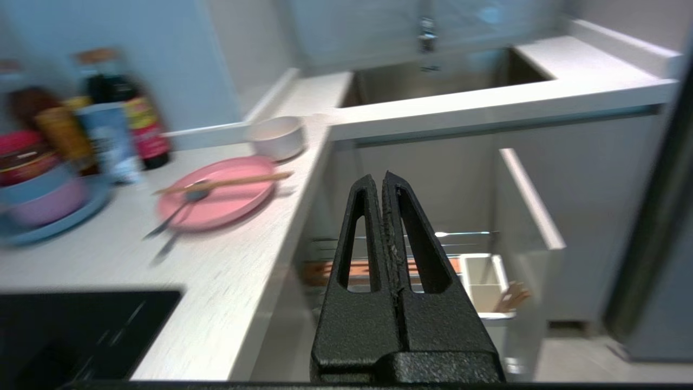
Prompt: What is the true 3D distance from the spot at pixel [651, 38] to the spot at pixel [446, 19]?
Response: Approximately 617 millimeters.

Prompt: Need depth of the spot at pixel [446, 19] from the camera.
Response: Maybe 1171 millimeters.

Prompt: I want to know how far the spot at pixel [291, 322] is from the camera.
Response: The depth is 551 millimeters.

Prompt: What depth does the camera see the spot at pixel [403, 137] at?
Response: Estimated at 801 millimeters.

Prompt: Which is more close to camera, the spot at pixel [591, 349] or the spot at pixel [175, 58]?
Response: That's the spot at pixel [175, 58].

Prompt: What is the distance between the camera and the spot at pixel [651, 38]?
Response: It's 693 millimeters away.

Prompt: What is the distance between the camera and the spot at pixel [72, 291]?
Response: About 458 millimeters from the camera.

